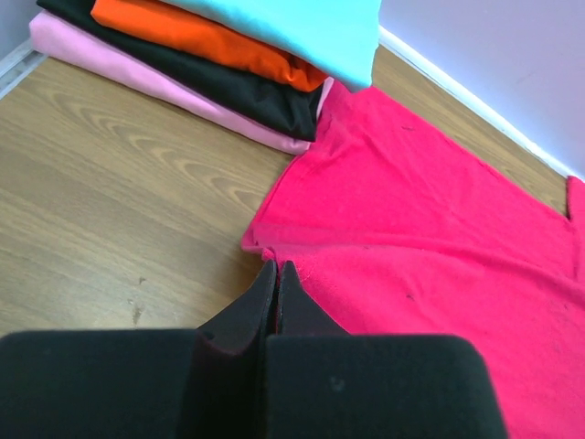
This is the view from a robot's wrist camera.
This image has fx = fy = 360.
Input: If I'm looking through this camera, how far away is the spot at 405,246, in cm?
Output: 38 centimetres.
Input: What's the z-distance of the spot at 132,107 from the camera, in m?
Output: It's roughly 0.32 metres from the lens.
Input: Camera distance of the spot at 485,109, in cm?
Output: 54 centimetres.
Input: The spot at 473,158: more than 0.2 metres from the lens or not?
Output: Yes
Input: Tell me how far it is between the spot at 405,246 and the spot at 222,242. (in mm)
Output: Roughly 196 millimetres in a straight line.
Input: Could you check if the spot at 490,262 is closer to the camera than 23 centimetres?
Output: No
